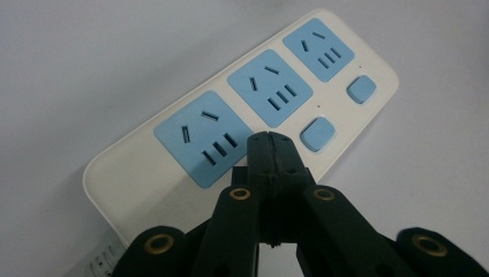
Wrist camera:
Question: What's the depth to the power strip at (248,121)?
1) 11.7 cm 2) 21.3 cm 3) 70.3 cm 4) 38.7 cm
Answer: 1) 11.7 cm

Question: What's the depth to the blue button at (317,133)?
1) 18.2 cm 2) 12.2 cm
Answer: 2) 12.2 cm

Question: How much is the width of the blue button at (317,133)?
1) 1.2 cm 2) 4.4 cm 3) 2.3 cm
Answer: 1) 1.2 cm

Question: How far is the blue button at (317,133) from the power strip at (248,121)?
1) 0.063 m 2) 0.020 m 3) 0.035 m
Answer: 3) 0.035 m

